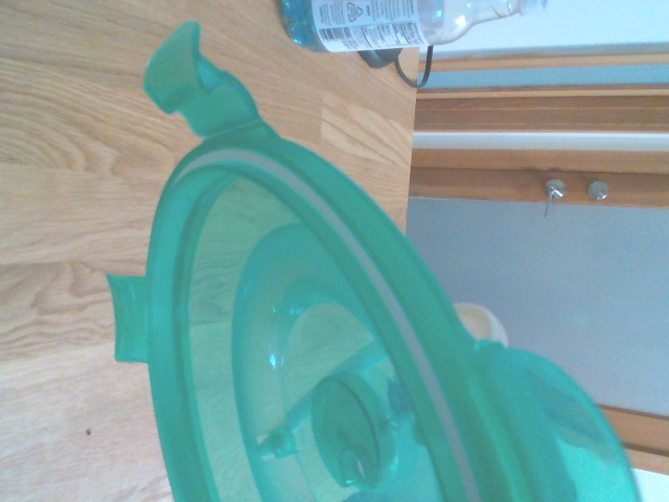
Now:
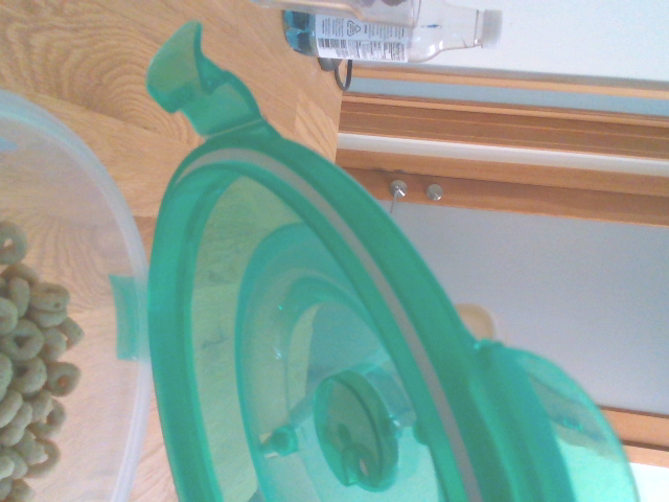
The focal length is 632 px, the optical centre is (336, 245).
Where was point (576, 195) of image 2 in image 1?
out of view
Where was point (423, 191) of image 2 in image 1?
[585, 190]
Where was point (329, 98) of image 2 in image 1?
[390, 98]
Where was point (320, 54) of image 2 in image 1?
[329, 49]
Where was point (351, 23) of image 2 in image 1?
[351, 5]
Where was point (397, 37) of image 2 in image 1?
[406, 15]
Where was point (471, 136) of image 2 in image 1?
[637, 124]
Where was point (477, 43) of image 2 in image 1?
[513, 10]
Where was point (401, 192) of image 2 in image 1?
[558, 193]
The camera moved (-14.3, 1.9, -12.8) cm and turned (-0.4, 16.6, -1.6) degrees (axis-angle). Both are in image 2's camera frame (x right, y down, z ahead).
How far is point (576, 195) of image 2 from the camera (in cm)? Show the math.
In image 1: out of view, so can't triangulate
Depth ≈ 234.6 cm
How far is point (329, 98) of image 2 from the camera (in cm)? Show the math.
In image 1: (390, 98)
Lens distortion: small
Without the rotation = (390, 98) rotated by (0.4, -16.6, 1.6) degrees = (209, 90)
Parallax in x = 209 - 329 = -120 px
Pixels from centre = 209 - 336 = -127 px
Depth = (focal length * move right - pixels from centre * move ahead) / parallax = (632 * (-14.3) - (-127) * (-12.8)) / (-120) = (-9037.6 - 1625.6) / (-120) = -10663.2 / (-120) = 88.9 cm
